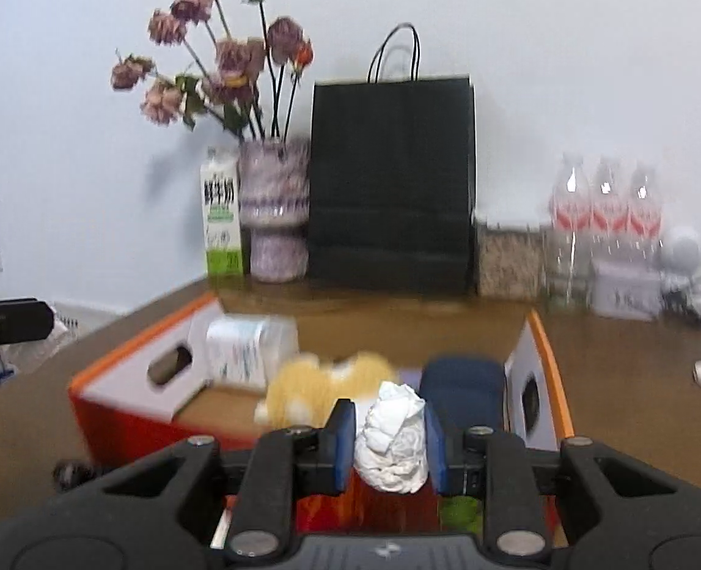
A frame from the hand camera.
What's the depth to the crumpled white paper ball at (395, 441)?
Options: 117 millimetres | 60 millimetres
117 millimetres
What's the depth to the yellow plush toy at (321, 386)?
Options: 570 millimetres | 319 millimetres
319 millimetres
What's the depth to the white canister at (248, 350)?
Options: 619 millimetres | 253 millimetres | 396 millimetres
396 millimetres
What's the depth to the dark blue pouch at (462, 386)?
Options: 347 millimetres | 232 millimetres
347 millimetres
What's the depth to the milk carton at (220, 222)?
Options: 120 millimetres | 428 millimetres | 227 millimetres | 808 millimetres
808 millimetres
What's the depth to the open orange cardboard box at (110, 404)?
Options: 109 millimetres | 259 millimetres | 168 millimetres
259 millimetres
